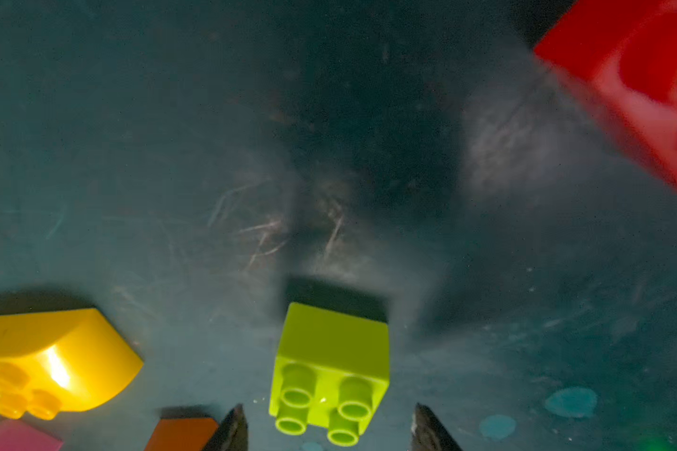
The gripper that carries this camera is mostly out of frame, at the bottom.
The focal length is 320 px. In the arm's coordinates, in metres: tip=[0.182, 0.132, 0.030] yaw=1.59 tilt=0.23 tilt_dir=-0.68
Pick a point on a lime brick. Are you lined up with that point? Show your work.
Lime brick: pixel (331, 361)
Spot straight below the gripper: (322, 425)
Offset right in the picture: about 0.001 m
Offset up in the picture: about 0.024 m
Picture right, in the arm's axes = (cos(yaw), sin(yaw)) = (cos(1.59), sin(1.59)) = (-0.019, 1.000)
Picture up, in the arm's axes = (-sin(yaw), cos(yaw)) = (-1.000, -0.019)
Move = offset right * picture right + offset up * picture up = 0.001 * (-0.019, 1.000) + 0.024 * (-1.000, -0.019) = (-0.024, 0.001) m
Target = tip + move = (0.182, 0.132) + (-0.024, 0.001) = (0.158, 0.133) m
Distance to move = sqrt((-0.024)^2 + 0.001^2) = 0.024 m
Lined up (within 0.02 m)? 0.024 >= 0.02, so no
